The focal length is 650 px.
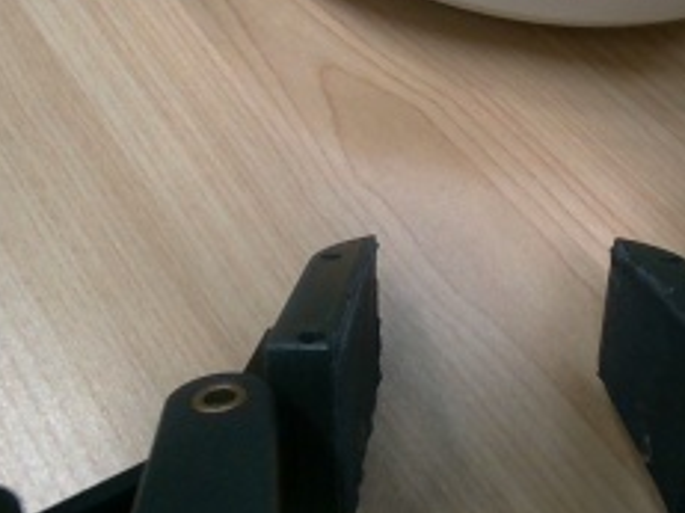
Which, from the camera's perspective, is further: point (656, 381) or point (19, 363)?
point (19, 363)

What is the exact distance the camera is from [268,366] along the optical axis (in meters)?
0.071

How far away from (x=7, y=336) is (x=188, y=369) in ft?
0.099

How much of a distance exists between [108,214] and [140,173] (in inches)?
0.42

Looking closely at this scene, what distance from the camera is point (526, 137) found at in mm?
138

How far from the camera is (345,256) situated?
9.1 cm

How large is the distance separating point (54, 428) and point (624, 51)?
14.5cm

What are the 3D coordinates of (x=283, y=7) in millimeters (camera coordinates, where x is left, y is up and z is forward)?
(14, 60, 158)

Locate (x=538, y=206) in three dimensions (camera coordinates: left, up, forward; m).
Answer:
(-0.040, 0.010, 0.128)

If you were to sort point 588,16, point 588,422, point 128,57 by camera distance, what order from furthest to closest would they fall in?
point 128,57 → point 588,16 → point 588,422

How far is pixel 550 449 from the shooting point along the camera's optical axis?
0.102 meters

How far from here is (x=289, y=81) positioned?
0.145 meters

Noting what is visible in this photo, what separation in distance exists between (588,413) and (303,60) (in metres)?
0.097

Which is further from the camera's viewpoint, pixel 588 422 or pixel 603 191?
pixel 603 191

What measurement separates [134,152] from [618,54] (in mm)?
114

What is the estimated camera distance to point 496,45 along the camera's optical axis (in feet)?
0.501

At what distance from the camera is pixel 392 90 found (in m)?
0.144

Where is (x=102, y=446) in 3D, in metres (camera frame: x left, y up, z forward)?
(0.036, -0.029, 0.104)

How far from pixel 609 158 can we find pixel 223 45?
0.295 feet

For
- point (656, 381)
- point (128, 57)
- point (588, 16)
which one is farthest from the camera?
point (128, 57)

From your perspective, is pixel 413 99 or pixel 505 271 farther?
pixel 413 99

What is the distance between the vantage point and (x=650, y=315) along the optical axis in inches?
3.00

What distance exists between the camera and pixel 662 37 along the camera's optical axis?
156 mm
